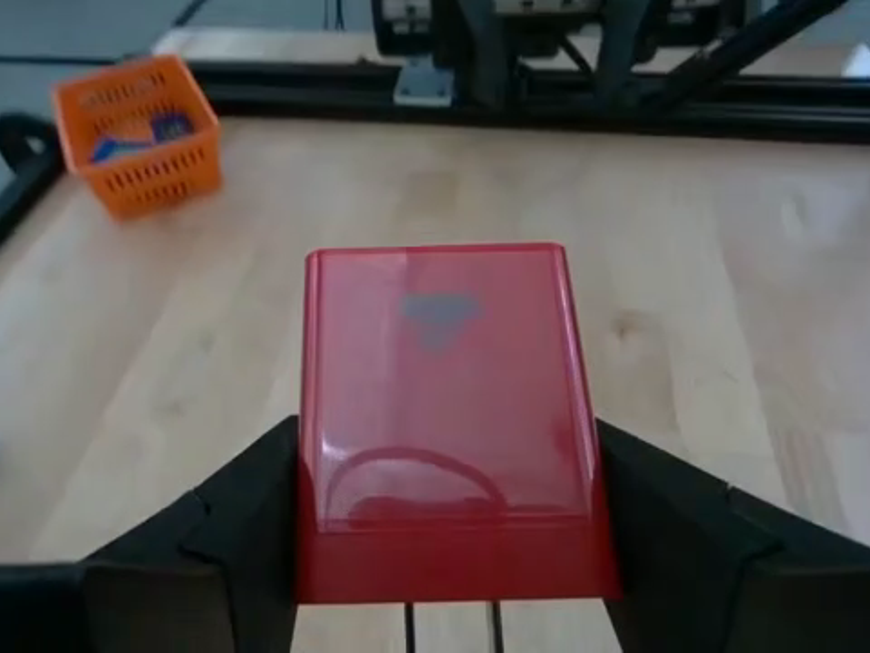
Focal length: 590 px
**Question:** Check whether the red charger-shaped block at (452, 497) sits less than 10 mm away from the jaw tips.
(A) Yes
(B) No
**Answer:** (B) No

